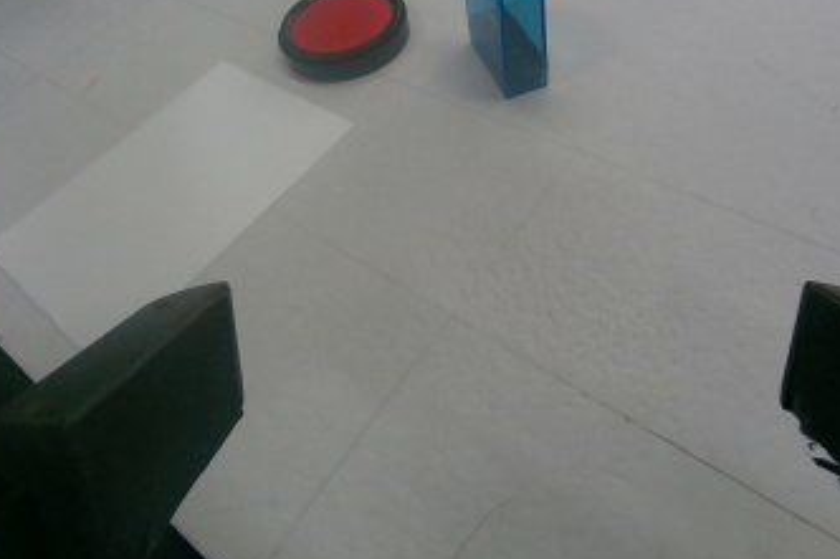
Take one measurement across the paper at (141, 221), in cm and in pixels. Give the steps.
Actual size ≈ 14.8 cm
Endpoints: (37, 303), (301, 98)
Apparent size = √((301 - 37)² + (303 - 98)²) = 334 px
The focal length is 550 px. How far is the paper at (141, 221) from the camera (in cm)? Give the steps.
Distance = focal length × actual size / apparent size = 550 × 14.8 / 334 = 24.4 cm
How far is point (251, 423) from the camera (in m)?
0.190
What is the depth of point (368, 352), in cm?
19.8
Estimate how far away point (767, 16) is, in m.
0.262
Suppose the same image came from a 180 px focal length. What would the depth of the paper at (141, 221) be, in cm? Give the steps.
Distance = focal length × actual size / apparent size = 180 × 14.8 / 334 = 8.0 cm
